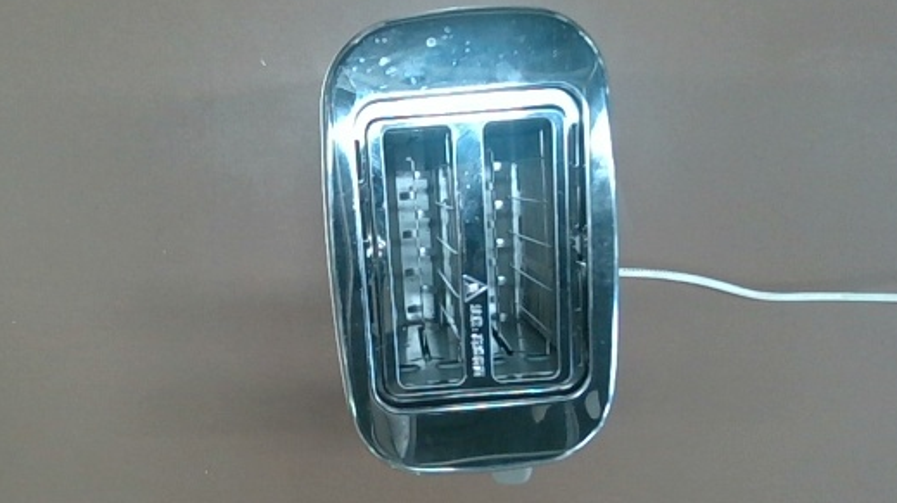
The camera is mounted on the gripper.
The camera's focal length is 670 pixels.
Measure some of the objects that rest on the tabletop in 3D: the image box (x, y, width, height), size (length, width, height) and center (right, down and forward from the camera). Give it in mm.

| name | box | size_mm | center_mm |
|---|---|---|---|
| silver metal toaster | [321, 9, 298, 463] | [244, 151, 186] | [3, -7, 449] |

